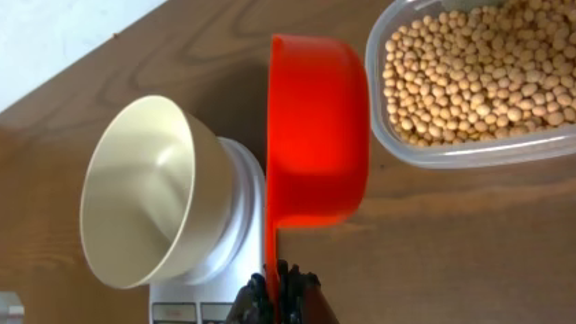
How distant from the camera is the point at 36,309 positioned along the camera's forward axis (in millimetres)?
644

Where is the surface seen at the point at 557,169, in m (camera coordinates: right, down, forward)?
(0.166, 0.005, 0.282)

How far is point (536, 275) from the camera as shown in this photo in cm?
27.6

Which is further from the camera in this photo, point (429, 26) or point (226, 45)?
point (226, 45)

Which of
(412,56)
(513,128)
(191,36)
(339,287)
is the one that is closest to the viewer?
(513,128)

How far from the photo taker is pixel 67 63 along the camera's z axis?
75.6 cm

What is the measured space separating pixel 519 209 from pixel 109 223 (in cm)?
35.1

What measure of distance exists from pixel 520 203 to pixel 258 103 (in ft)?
0.846

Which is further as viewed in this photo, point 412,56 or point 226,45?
point 226,45

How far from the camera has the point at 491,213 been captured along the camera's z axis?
0.982 ft

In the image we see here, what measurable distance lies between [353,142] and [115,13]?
63.2cm

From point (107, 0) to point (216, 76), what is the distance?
9.13 inches

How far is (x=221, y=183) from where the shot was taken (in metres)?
0.364

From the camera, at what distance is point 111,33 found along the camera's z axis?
0.678 metres

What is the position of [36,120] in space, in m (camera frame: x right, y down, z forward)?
(-0.470, -0.078, 0.803)

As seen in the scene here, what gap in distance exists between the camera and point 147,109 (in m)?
0.401

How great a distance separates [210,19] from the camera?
538mm

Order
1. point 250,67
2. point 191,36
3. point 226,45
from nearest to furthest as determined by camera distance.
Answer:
point 250,67, point 226,45, point 191,36

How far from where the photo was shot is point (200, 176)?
0.336 m

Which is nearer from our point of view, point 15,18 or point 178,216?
point 178,216

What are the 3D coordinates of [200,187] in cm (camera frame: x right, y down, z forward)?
(-6.6, 1.9, 33.5)

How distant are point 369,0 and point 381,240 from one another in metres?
0.213

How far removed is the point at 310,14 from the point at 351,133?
14.54 inches
